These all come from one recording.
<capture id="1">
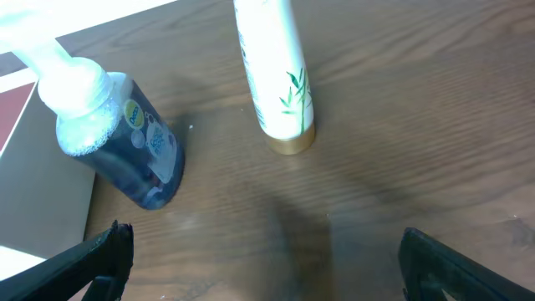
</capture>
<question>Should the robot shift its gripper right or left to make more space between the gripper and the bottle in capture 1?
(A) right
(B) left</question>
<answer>(A) right</answer>
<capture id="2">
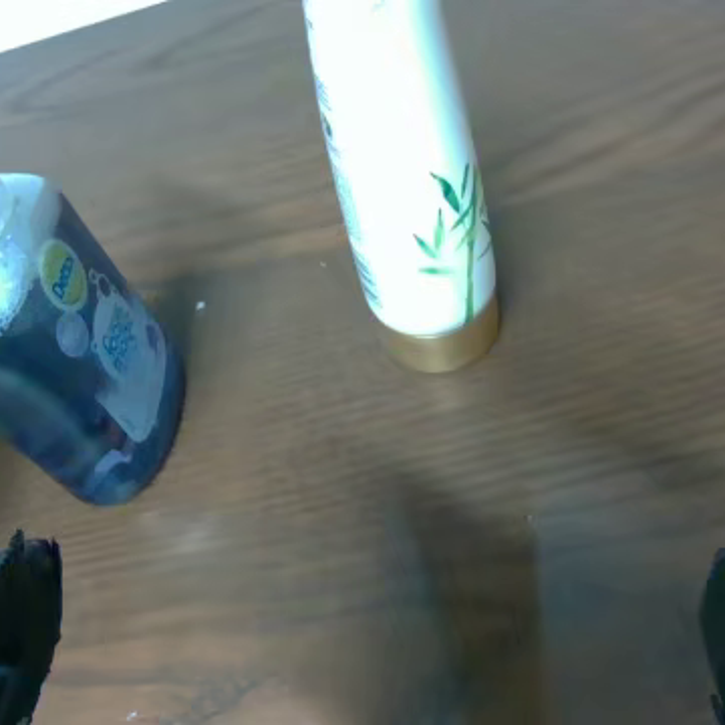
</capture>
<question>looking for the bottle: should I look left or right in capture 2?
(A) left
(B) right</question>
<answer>(A) left</answer>
